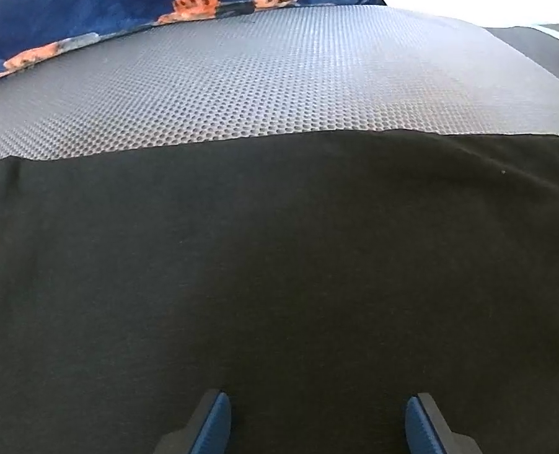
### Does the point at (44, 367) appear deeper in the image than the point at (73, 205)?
No.

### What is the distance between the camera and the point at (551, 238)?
17.3 centimeters.

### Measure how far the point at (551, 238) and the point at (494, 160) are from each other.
6.6 centimeters.

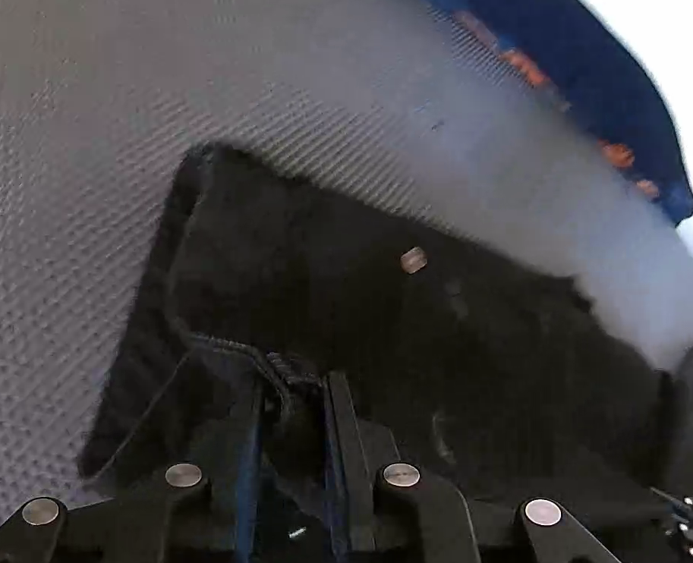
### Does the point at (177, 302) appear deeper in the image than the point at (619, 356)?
No.

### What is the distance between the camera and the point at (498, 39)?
41.4 centimeters.

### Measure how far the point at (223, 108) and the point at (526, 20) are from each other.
33.6 centimeters.

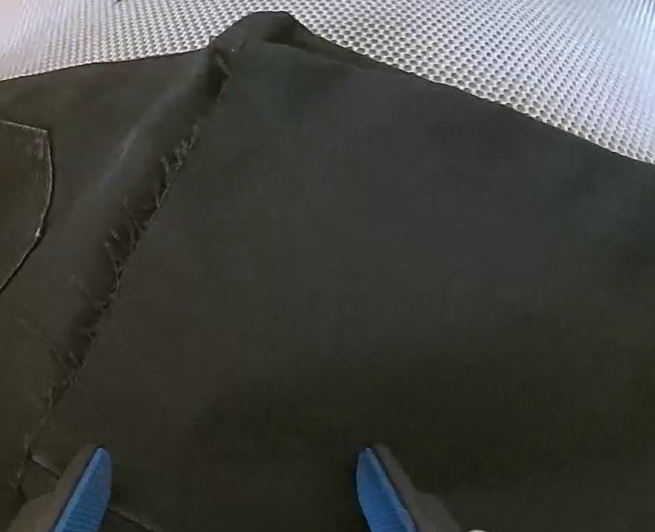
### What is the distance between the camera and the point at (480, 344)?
13.0 centimeters.

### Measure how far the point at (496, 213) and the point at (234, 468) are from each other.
11.8 centimeters.

